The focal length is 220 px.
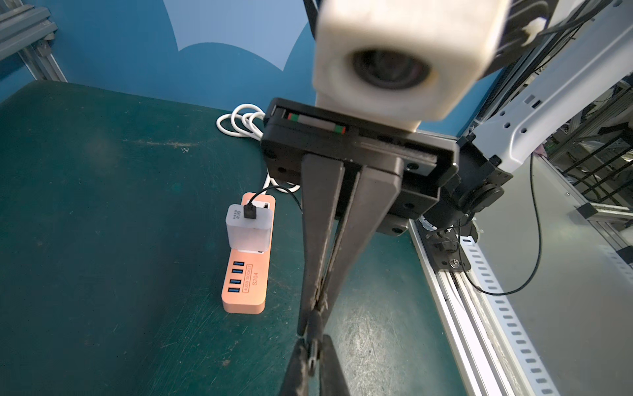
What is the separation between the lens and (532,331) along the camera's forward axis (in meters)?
0.34

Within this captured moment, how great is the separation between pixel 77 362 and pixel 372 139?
12.54 inches

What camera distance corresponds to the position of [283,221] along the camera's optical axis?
0.34 metres

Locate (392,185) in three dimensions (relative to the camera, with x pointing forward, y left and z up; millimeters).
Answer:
(107, -38, 12)

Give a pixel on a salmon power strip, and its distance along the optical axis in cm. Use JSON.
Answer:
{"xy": [244, 274], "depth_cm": 26.4}

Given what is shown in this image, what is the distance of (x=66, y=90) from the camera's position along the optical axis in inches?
16.16

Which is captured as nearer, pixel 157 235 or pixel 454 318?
pixel 157 235

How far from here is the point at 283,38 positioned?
41.6 cm

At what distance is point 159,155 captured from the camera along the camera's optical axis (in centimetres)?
36.7

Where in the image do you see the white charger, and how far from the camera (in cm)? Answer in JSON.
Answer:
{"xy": [249, 228], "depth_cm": 24.9}

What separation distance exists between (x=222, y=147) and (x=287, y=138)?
1.114 feet

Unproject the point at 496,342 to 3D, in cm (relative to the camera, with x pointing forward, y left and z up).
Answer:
(31.0, -25.7, -16.9)

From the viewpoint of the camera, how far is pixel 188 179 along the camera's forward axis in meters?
0.35

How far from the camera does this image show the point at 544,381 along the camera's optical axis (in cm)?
29.8

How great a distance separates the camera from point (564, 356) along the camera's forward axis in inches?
12.82

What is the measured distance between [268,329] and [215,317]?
0.201 feet

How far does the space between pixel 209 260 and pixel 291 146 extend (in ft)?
0.76

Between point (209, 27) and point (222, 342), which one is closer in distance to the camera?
point (222, 342)

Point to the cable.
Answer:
(274,189)

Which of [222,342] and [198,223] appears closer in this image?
[222,342]
